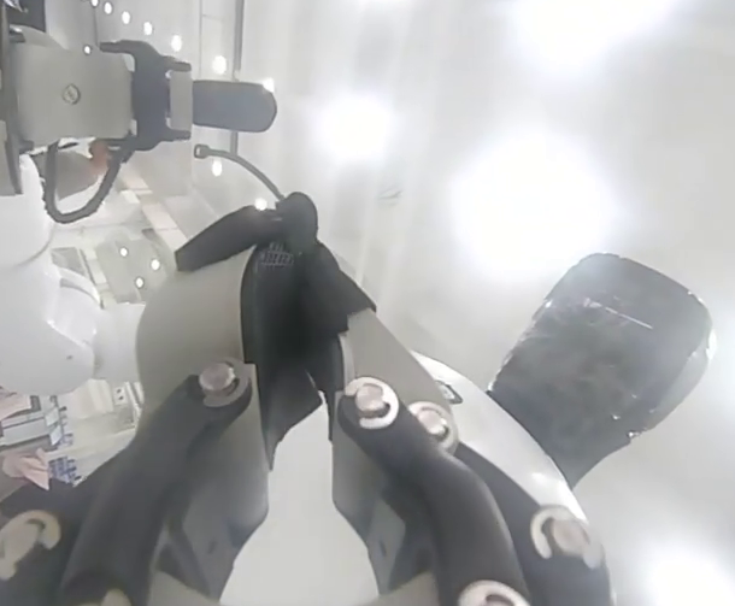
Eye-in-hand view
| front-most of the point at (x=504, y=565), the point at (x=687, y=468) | the point at (x=504, y=565) |
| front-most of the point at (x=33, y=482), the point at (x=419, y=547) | the point at (x=419, y=547) |
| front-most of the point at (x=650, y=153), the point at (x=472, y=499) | the point at (x=472, y=499) |
